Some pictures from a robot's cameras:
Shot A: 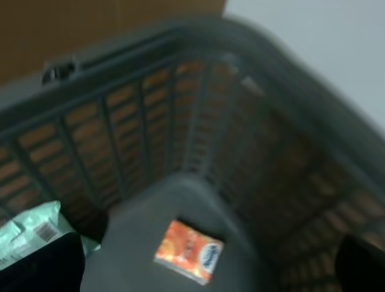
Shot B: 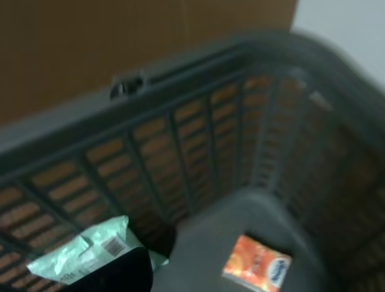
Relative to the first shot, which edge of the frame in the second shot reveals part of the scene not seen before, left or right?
Left.
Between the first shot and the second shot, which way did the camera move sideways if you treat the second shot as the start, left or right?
Right.
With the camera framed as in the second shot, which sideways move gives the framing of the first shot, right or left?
Right.
